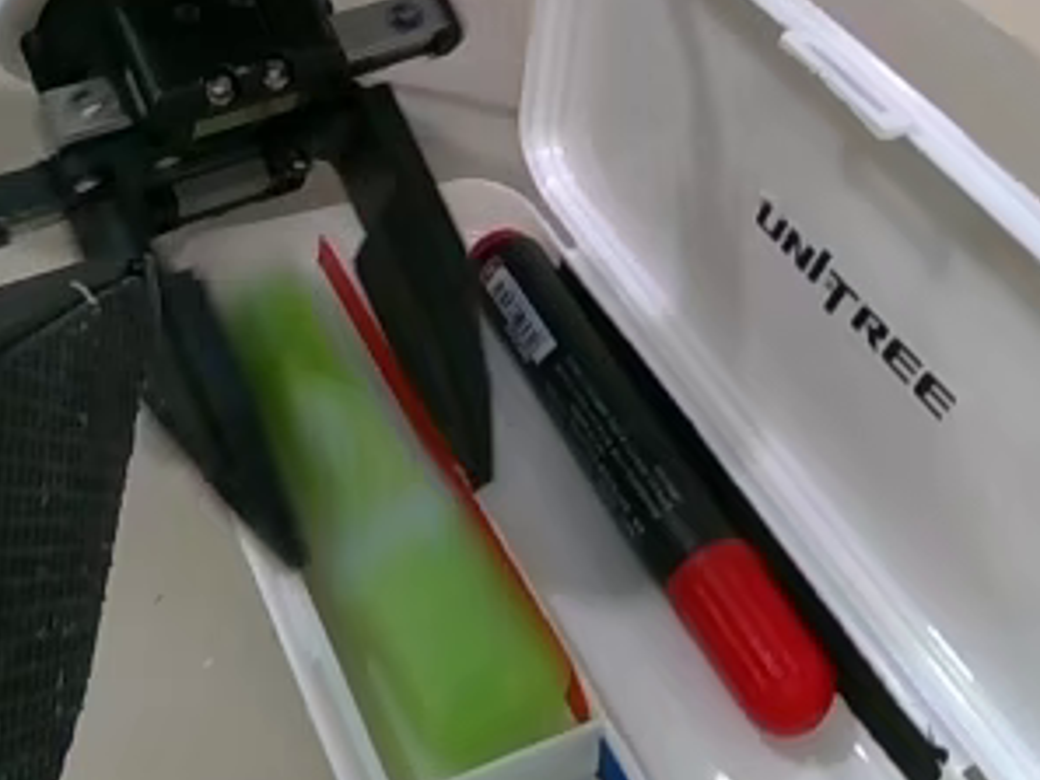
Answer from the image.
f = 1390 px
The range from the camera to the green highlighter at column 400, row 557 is 25.2 centimetres.
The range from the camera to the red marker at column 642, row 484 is 25.9 centimetres.
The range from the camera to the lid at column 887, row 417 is 23.7 centimetres.
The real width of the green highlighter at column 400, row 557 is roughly 3.1 centimetres.
